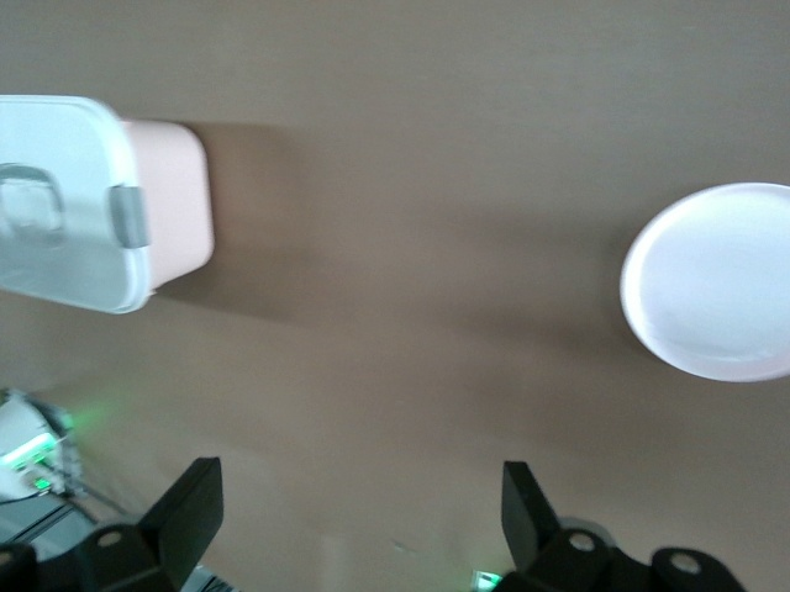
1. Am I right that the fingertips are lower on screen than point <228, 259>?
Yes.
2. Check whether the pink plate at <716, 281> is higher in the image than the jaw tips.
Yes.
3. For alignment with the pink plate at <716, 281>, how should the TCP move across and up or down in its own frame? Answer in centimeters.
Right by 31.3 cm / up by 4.2 cm.
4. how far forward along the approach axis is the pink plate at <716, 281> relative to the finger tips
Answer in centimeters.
28.5 cm.
